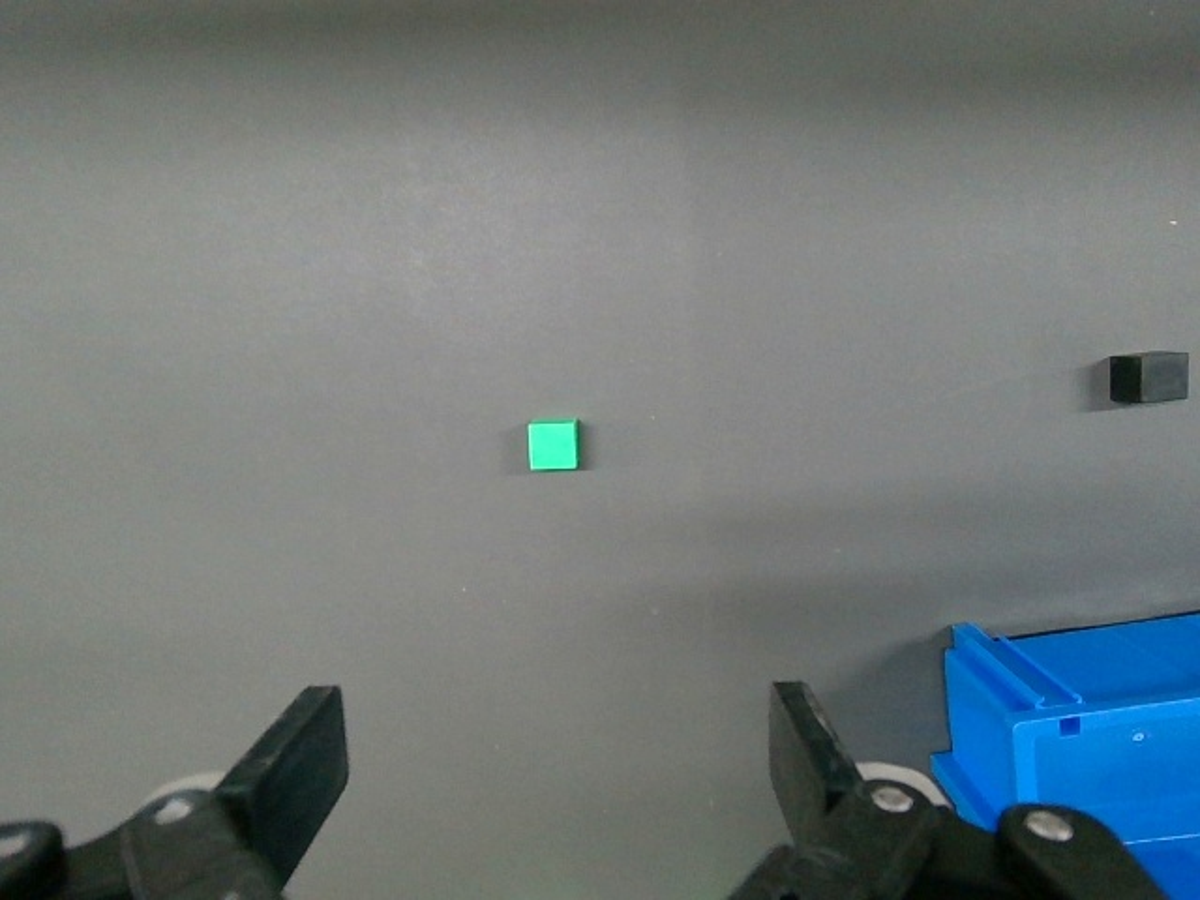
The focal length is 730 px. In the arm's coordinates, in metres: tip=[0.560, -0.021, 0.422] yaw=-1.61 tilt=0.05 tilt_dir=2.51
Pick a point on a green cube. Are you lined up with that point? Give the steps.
Green cube: pixel (552, 439)
Where the gripper would land: (608, 466)
Gap right in the picture ~ -0.042 m
Gap up in the picture ~ 0.025 m
Picture right, in the arm's axes = (cos(yaw), sin(yaw)) = (cos(-1.61), sin(-1.61)) = (-0.039, -0.999)
Picture up, in the arm's axes = (-sin(yaw), cos(yaw)) = (0.999, -0.039)
Move = gap right * picture right + gap up * picture up = -0.042 * (-0.039, -0.999) + 0.025 * (0.999, -0.039) = (0.027, 0.041) m
Target = tip + move = (0.560, -0.021) + (0.027, 0.041) = (0.587, 0.020) m
Length of the move = sqrt(0.027**2 + 0.041**2) = 0.049 m
Lined up (within 0.02 m)? 0.049 >= 0.02, so no
